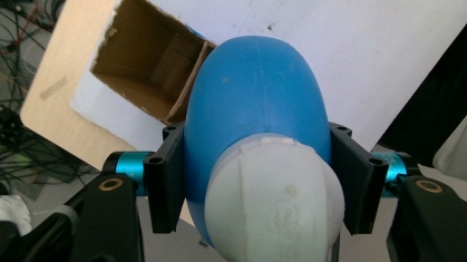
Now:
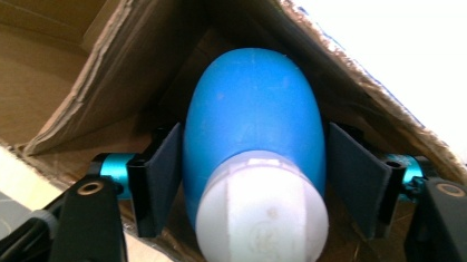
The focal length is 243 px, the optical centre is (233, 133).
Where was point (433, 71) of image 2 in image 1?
[355, 70]
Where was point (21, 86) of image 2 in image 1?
[149, 102]
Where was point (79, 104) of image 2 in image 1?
[181, 103]
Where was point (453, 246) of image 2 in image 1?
on the gripper
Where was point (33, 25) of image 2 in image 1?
[135, 75]
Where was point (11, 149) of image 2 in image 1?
[161, 120]
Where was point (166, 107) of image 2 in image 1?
hidden
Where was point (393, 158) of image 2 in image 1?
on the gripper
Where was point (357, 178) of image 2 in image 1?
on the gripper
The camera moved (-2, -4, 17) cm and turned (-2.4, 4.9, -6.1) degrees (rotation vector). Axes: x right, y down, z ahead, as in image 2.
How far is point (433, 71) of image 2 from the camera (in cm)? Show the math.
Match in image 1: (355, 70)
Lens distortion: small
Corrected for the turn = (355, 70) rotated by (2.4, -4.9, 6.1) degrees = (337, 74)
Parallax in x = 337 - 433 = -96 px
Pixels from centre = 337 - 233 = 104 px
Depth = (focal length × move right - pixels from centre × move ahead) / parallax = (243 × (-2) - 104 × 17) / (-96) = (-486 - 1768) / (-96) = -2254 / (-96) = 23.5 cm
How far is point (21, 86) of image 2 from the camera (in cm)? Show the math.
Match in image 1: (149, 102)
Lens distortion: small
Corrected for the turn = (149, 102) rotated by (2.4, -4.9, 6.1) degrees = (129, 80)
Parallax in x = 129 - 21 = 108 px
Pixels from centre = 129 - 233 = -104 px
Depth = (focal length × move right - pixels from centre × move ahead) / parallax = (243 × (-2) - (-104) × 17) / 108 = (-486 - (-1768)) / 108 = 1282 / 108 = 11.9 cm
